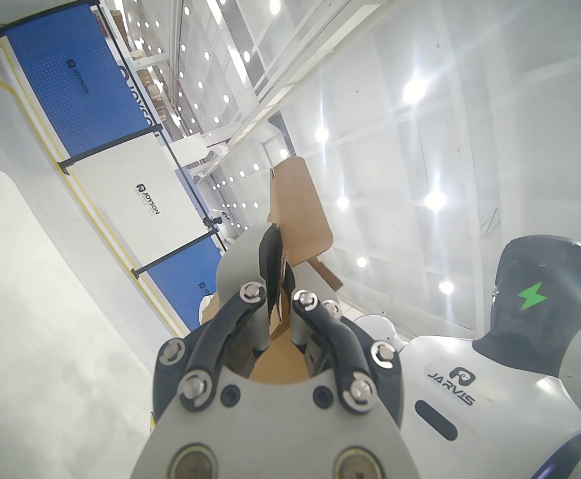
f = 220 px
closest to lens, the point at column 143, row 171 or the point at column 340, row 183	The point at column 143, row 171.
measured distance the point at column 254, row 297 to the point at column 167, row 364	0.04 meters.
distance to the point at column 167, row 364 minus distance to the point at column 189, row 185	-2.71 meters.
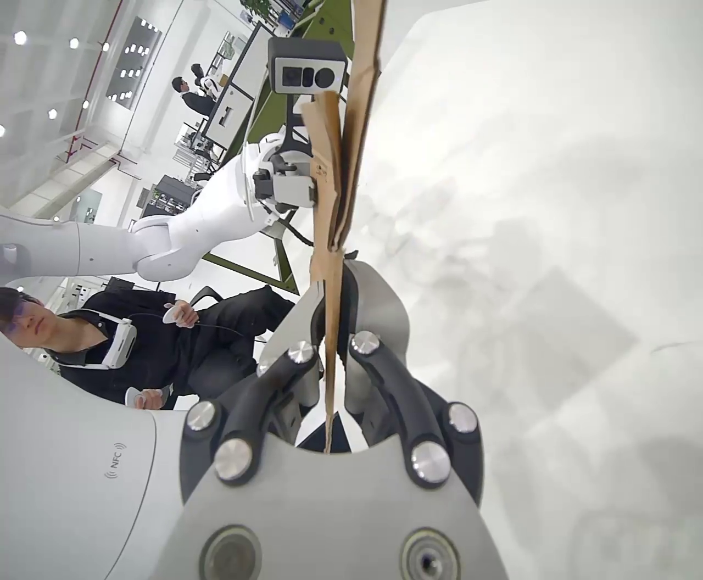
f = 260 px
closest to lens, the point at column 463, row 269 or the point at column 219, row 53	The point at column 463, row 269.
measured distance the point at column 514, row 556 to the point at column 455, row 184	0.36 meters.
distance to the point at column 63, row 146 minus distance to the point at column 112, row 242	4.30 meters.
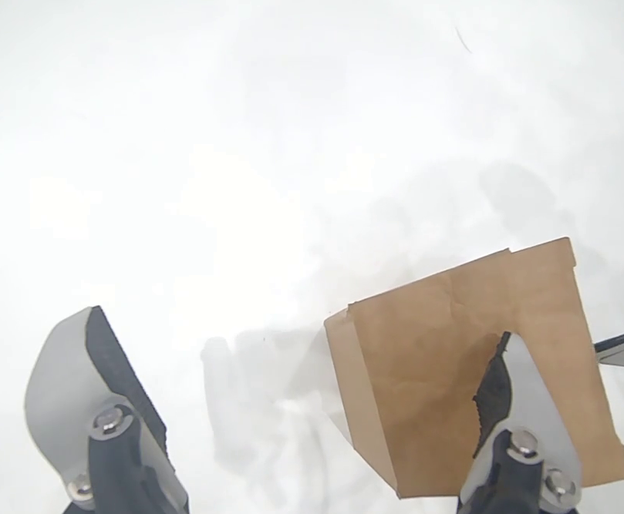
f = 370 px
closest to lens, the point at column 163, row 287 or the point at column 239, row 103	The point at column 163, row 287.
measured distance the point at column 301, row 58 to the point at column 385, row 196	0.11 meters.
